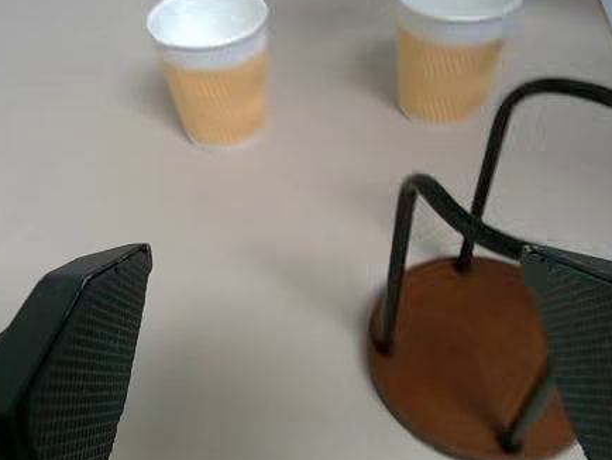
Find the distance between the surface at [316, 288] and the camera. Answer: Roughly 28.7 centimeters.
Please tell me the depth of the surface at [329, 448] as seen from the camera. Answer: Roughly 23.7 centimeters.
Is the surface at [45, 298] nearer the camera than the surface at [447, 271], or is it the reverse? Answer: The surface at [45, 298].
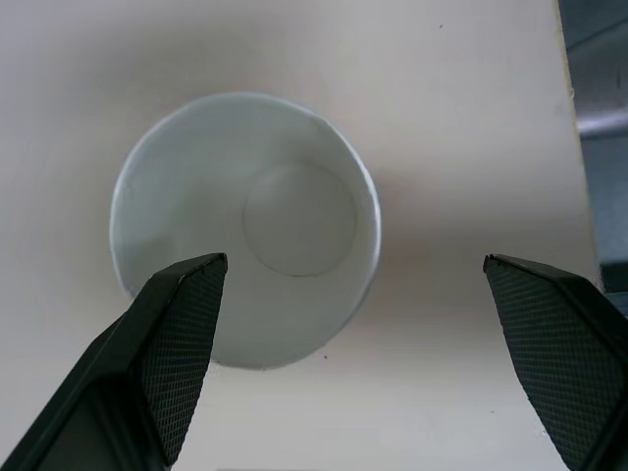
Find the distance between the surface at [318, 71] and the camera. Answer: Roughly 17.4 centimeters.
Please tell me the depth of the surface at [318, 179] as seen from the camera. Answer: Roughly 17.4 centimeters.
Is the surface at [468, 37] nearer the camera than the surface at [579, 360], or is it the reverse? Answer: The surface at [579, 360].
